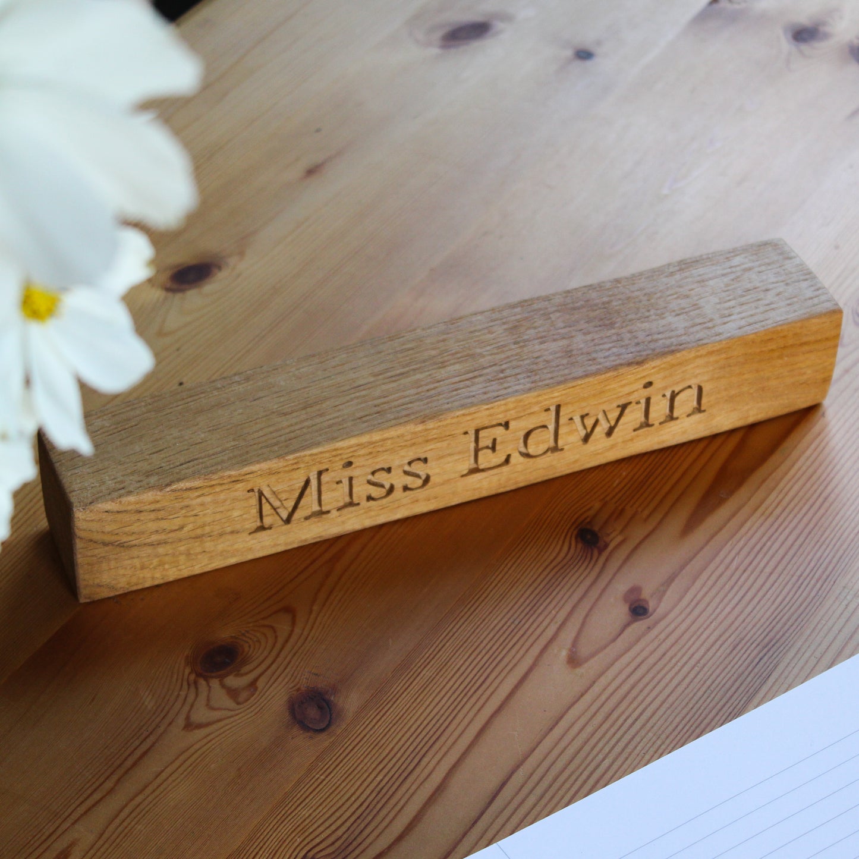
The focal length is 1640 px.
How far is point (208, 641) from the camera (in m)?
0.499
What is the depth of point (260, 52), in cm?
69.0
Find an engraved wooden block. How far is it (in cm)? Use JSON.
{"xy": [436, 416], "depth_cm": 50.3}
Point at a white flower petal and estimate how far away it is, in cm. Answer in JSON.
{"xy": [55, 393], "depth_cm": 33.3}
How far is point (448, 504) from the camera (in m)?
0.536
